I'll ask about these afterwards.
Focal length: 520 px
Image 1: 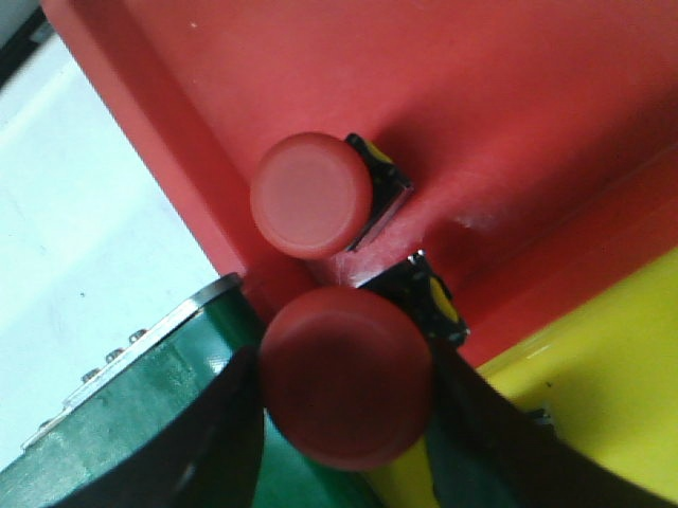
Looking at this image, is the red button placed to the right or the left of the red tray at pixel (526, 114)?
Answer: Left
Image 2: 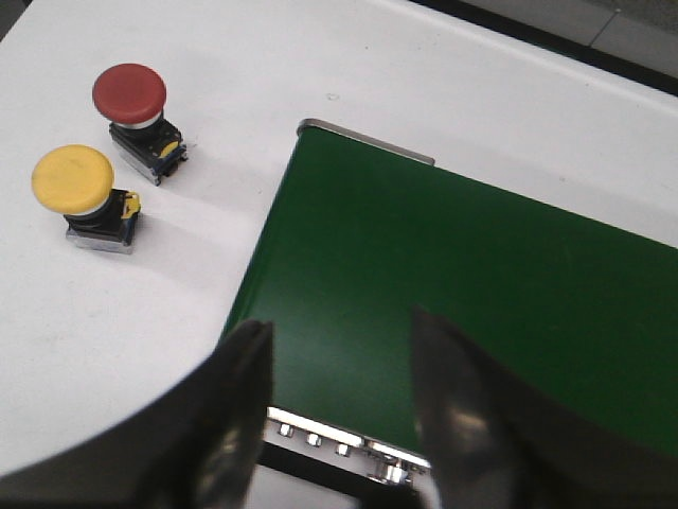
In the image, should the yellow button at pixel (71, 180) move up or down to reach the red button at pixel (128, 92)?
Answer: Up
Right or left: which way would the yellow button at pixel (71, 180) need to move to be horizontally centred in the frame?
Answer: Right
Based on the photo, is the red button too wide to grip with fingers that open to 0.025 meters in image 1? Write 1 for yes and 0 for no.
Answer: 1
